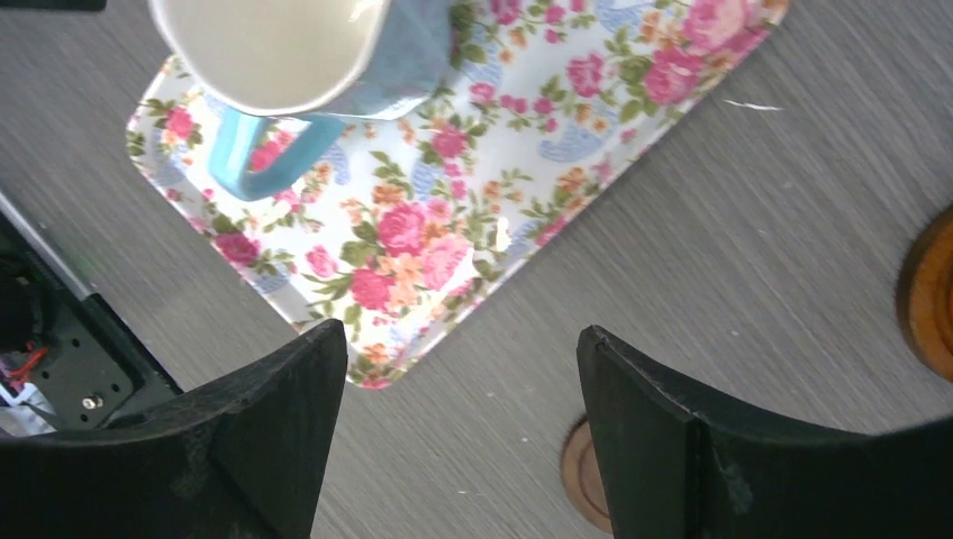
**How far away from the fingertips is the light blue cup at (x=372, y=45)?**
Approx. 3.5 inches.

**Can you see if the round brown wooden coaster at (x=580, y=466) is left of the fingertips?**
No.

**Which side of the fingers is the tray at (x=442, y=190) on, and how far over?**
Left by 0.5 inches.

**What's the remaining forward stroke to the tray at (x=442, y=190)?**
Approx. 4.9 inches.

